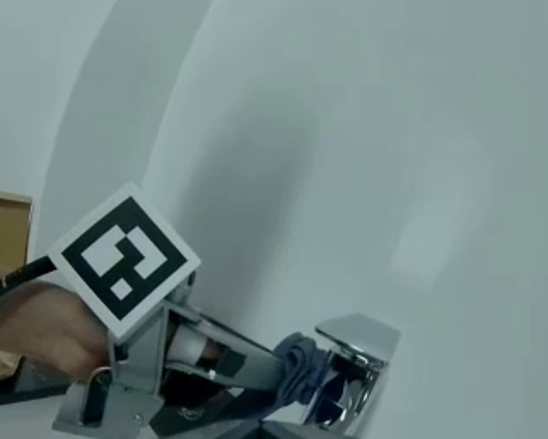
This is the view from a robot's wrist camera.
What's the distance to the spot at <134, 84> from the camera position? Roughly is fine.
The camera sees the spot at <134, 84> at a depth of 20 inches.

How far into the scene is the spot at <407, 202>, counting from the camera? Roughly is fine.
Measured from the camera, the spot at <407, 202> is 9 inches away.

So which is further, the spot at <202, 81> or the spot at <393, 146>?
Out of the spot at <202, 81> and the spot at <393, 146>, the one further from the camera is the spot at <202, 81>.

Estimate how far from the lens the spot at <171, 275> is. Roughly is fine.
In this image, the depth of the spot at <171, 275> is roughly 5 inches.

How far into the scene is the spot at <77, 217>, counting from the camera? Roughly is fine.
In camera coordinates, the spot at <77, 217> has a depth of 18 inches.

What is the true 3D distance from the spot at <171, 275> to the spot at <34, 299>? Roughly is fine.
distance from the spot at <171, 275> to the spot at <34, 299> is roughly 4 inches

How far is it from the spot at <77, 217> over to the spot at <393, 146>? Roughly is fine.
The real-world distance between the spot at <77, 217> and the spot at <393, 146> is approximately 21 inches.

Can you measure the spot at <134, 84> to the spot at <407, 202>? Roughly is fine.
The Euclidean distance from the spot at <134, 84> to the spot at <407, 202> measures 22 inches.

